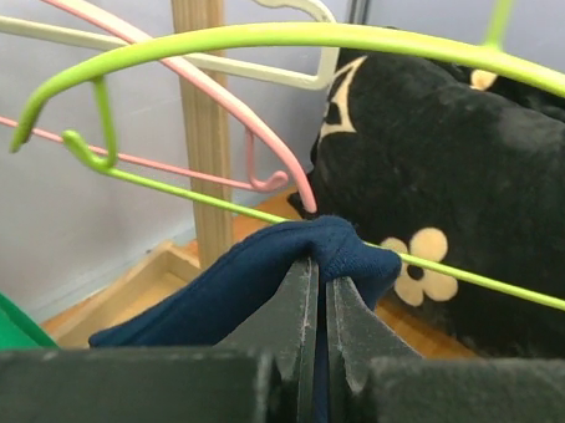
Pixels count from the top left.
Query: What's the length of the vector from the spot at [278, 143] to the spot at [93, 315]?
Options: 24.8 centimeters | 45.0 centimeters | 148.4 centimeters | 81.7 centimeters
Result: 45.0 centimeters
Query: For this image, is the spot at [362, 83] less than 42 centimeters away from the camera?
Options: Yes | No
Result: No
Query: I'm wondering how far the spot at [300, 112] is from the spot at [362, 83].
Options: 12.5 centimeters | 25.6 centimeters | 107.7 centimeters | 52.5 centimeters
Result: 25.6 centimeters
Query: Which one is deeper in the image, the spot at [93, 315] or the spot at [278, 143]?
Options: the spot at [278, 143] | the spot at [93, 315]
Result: the spot at [93, 315]
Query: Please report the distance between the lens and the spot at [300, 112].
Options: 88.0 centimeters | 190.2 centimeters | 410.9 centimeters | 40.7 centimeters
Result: 88.0 centimeters
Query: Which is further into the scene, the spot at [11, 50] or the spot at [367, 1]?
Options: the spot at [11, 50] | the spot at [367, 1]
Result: the spot at [367, 1]
